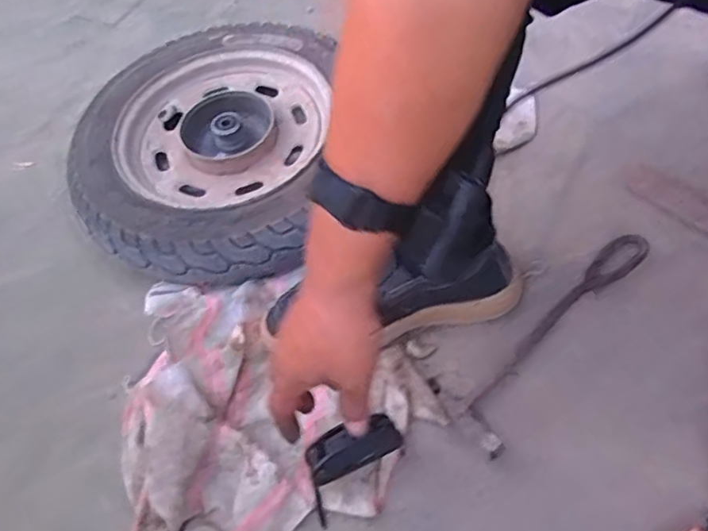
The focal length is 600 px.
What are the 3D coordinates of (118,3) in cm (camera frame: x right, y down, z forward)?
(-40.7, -45.7, 100.9)

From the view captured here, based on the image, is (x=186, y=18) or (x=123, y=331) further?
(x=186, y=18)

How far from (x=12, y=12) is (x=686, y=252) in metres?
1.125

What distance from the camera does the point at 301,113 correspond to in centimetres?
77.6

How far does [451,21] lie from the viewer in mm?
283

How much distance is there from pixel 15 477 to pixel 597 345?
1.925 ft

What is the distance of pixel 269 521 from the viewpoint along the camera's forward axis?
57.1 cm

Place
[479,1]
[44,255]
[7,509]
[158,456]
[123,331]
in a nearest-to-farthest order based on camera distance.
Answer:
[479,1], [158,456], [7,509], [123,331], [44,255]

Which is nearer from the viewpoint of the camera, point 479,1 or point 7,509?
point 479,1

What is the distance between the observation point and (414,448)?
1.975 ft

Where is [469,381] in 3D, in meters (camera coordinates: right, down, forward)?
(0.118, 0.114, 0.620)

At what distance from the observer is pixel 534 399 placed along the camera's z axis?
60.9 centimetres

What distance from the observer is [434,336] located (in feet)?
2.115

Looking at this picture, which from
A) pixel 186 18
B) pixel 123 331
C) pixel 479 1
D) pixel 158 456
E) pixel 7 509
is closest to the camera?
pixel 479 1

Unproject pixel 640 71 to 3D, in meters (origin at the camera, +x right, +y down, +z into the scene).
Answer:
(0.402, -0.271, 0.789)

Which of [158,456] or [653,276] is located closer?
[158,456]

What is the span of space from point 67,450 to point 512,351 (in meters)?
0.454

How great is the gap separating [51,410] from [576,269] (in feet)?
1.872

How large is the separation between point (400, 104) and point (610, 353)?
1.419 ft

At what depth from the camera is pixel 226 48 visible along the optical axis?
80.4 cm

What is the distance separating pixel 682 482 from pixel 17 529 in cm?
60.2

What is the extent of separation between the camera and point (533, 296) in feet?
2.139

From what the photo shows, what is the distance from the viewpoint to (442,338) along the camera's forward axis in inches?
25.31
